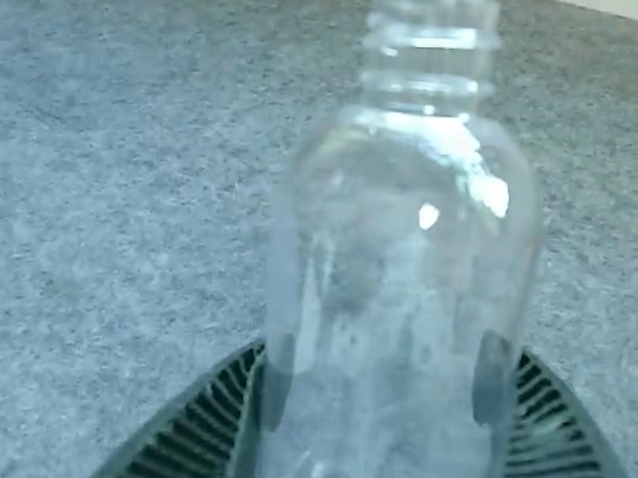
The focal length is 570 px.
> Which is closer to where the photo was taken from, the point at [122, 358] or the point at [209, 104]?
the point at [122, 358]
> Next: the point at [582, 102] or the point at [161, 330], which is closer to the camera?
the point at [161, 330]
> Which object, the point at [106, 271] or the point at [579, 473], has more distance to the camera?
the point at [106, 271]
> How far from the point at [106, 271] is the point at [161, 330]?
0.04 m
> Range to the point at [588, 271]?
0.23 m
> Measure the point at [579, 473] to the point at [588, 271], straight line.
0.16 m
